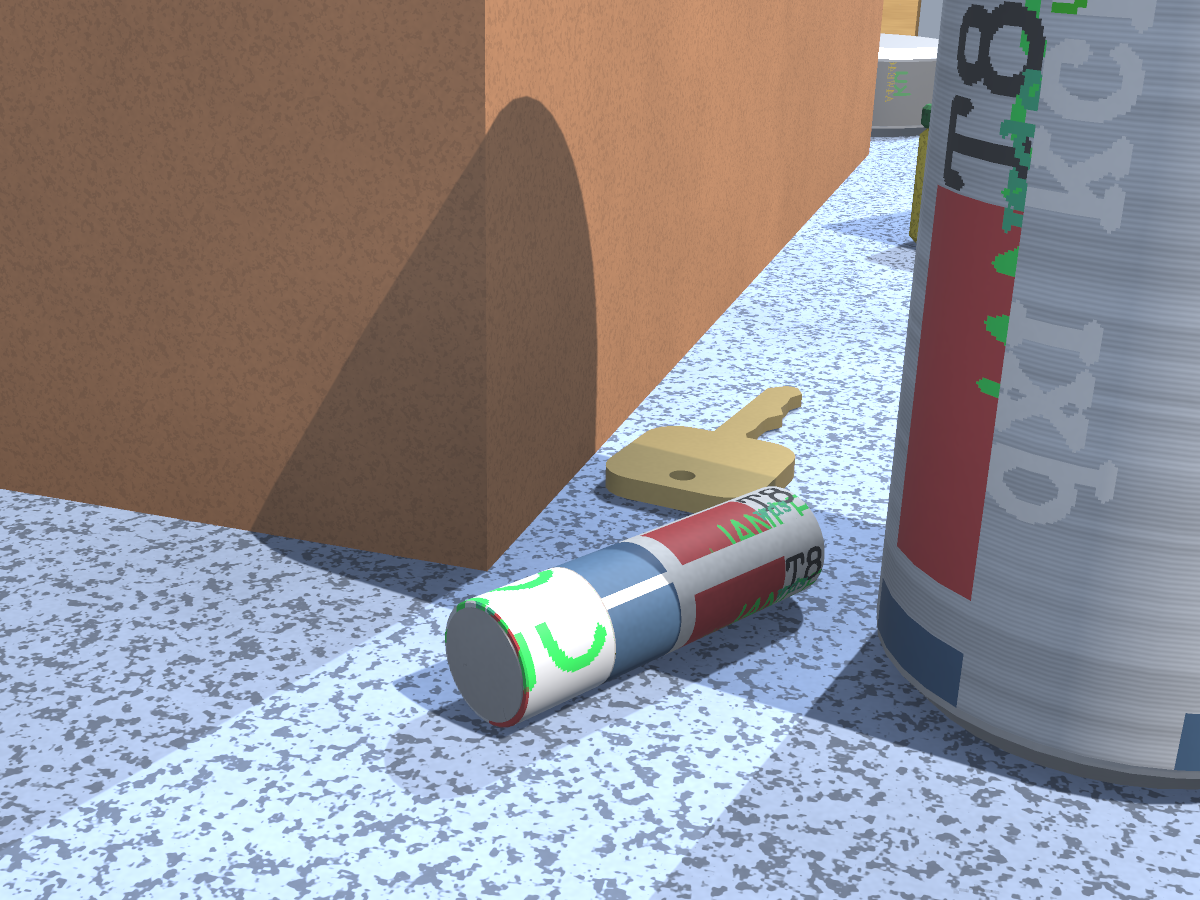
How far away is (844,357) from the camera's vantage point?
0.281 m

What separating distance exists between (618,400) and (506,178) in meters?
0.070

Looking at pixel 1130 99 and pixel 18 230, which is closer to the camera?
pixel 1130 99

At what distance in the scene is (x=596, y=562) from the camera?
15.7 centimetres

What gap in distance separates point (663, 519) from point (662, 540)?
41mm

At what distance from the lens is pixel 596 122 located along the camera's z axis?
0.206 metres

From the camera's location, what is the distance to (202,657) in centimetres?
16.3

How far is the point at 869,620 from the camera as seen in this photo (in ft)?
0.578

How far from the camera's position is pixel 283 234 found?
17.9cm

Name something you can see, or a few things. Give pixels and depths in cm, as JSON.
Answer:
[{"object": "battery", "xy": [629, 604], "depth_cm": 15.4}]

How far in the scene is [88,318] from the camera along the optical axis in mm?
193

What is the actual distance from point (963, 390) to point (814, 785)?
0.141ft

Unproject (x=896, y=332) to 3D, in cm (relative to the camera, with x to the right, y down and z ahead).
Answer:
(6.4, -2.5, 29.9)

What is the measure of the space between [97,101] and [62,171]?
0.038 ft

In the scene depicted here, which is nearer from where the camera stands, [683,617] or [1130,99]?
[1130,99]

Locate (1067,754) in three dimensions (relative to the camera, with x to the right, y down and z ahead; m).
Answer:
(0.047, 0.031, 0.141)

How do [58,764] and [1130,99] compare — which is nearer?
[1130,99]

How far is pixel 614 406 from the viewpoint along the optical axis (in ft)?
0.772
